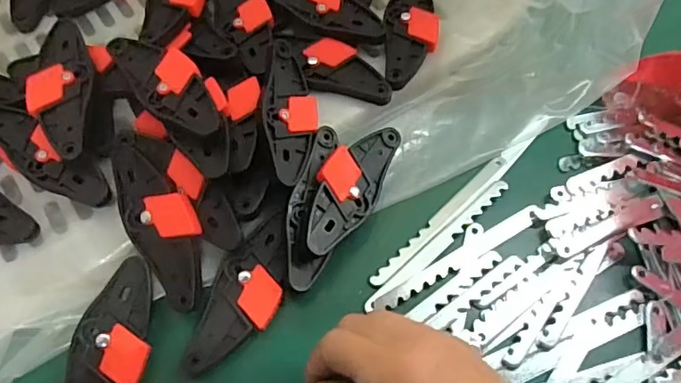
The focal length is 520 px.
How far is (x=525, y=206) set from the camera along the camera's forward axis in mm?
403

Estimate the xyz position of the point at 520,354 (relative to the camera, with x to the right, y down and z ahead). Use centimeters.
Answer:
(12.3, 11.2, 35.2)

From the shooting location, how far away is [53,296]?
35.9 centimetres

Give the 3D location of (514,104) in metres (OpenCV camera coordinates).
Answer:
(0.147, -0.072, 0.445)

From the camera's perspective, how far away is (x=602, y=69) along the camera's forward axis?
43.8 centimetres

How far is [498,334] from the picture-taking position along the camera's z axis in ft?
1.18

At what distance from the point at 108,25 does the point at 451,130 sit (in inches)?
12.52

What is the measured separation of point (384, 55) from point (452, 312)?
0.724 feet

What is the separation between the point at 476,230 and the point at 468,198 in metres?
0.03

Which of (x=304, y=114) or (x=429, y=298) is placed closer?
(x=429, y=298)

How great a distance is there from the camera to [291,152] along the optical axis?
39.0 centimetres

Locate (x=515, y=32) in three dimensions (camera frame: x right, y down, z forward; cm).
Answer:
(15.1, -13.6, 45.9)

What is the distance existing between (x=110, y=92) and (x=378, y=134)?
0.21m

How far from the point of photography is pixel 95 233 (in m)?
0.38

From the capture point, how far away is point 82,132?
0.39 metres

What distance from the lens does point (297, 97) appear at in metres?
0.41

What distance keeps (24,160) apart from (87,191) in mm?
52

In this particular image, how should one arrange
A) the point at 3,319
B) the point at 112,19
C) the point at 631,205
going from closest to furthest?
1. the point at 3,319
2. the point at 631,205
3. the point at 112,19

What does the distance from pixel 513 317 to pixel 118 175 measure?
299mm

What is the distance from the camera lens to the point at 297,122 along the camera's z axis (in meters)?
0.40

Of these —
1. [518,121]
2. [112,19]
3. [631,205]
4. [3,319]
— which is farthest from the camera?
[112,19]

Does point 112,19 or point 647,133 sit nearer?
point 647,133
